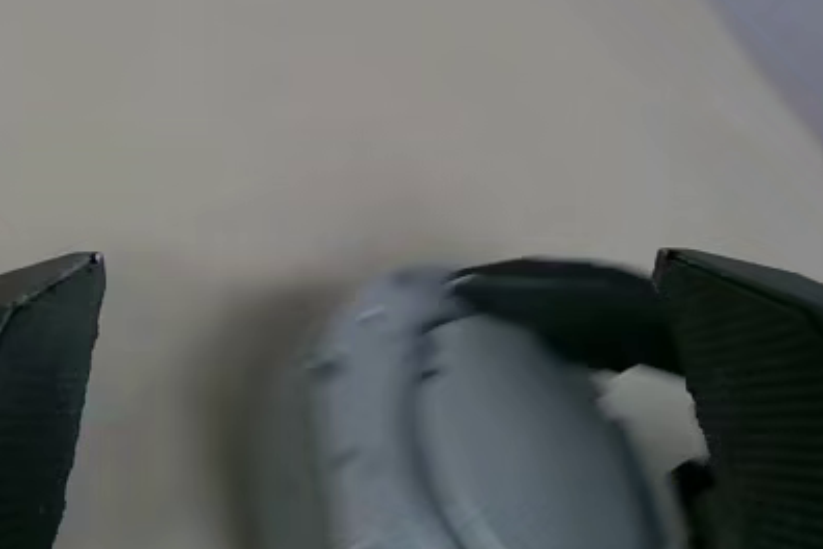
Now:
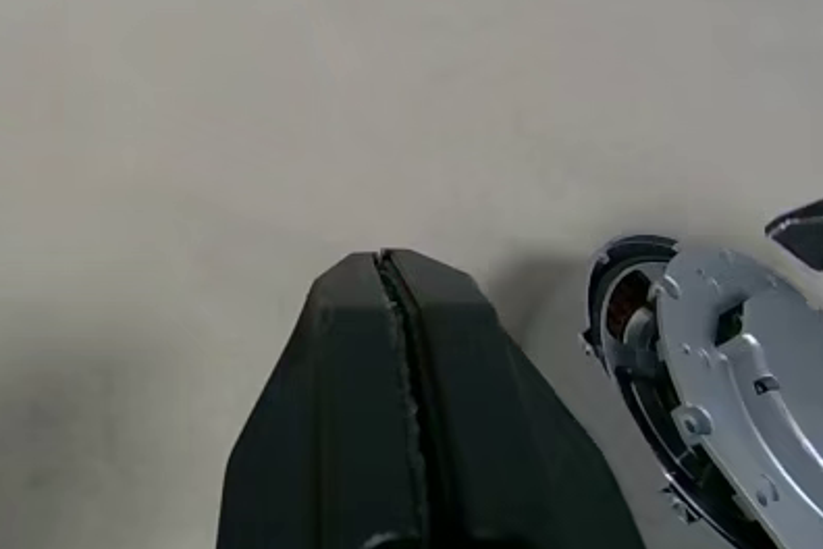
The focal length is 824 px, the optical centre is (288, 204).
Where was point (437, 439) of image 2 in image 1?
on the gripper
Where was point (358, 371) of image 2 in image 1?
on the gripper
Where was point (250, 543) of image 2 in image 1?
on the gripper
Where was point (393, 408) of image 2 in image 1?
on the gripper
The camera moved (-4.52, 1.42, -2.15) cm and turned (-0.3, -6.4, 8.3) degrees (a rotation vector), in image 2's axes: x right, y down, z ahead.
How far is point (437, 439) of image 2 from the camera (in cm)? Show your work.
In image 1: it moves with the camera, so can't triangulate
Depth by eye ~ 6.3 cm
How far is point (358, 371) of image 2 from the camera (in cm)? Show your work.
In image 1: it moves with the camera, so can't triangulate
Depth by eye ~ 6.8 cm
